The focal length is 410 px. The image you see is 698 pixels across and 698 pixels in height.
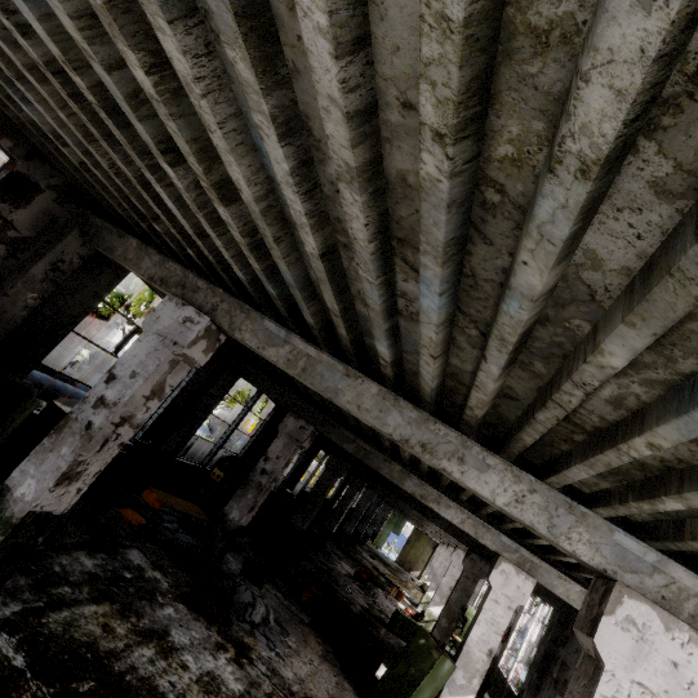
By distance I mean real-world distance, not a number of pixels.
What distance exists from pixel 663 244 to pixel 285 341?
418cm

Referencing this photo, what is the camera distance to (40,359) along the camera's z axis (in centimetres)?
753

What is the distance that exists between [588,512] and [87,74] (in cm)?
564

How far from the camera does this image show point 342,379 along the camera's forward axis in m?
4.89

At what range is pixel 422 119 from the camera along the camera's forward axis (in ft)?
5.10

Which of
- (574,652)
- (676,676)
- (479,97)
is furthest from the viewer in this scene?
(574,652)

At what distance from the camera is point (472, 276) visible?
8.21ft

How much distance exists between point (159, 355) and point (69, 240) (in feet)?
9.89

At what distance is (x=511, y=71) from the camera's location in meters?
1.37

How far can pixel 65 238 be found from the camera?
6.58 meters

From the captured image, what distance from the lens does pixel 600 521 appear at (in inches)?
151

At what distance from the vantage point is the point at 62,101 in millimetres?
3967

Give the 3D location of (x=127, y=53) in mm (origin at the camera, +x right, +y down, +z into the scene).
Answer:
(-1325, -1774, 2432)

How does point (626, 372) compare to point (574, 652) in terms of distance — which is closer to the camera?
point (626, 372)

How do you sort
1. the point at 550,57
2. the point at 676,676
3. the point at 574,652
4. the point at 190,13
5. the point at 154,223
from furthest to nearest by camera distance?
the point at 574,652 > the point at 154,223 > the point at 676,676 > the point at 190,13 > the point at 550,57

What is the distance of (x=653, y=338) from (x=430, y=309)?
4.31ft

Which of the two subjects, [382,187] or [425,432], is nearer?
[382,187]

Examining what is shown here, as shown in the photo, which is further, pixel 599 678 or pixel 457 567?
pixel 457 567

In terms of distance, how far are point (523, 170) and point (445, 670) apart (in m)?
9.67

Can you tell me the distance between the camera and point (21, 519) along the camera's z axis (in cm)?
477

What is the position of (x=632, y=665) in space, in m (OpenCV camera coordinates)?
(2.33, 2.58, 3.44)

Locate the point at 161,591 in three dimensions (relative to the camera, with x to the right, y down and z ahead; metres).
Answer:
(-3.26, 4.22, 7.49)

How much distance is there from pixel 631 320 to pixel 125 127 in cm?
406
